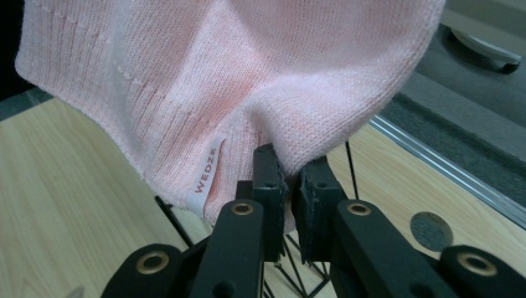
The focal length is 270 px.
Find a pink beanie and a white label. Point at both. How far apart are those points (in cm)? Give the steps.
Pink beanie: pixel (205, 78), depth ≈ 14.2 cm
White label: pixel (197, 196), depth ≈ 14.0 cm
Difference in the image plane ≈ 6.2 cm
Depth difference = 14.2 - 14.0 = 0.2 cm
Total distance = √(difference in the image plane² + depth difference²) = √(6.2² + 0.2²) = 6.2 cm
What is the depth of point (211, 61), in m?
0.141
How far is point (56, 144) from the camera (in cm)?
40.4
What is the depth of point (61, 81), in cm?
16.5
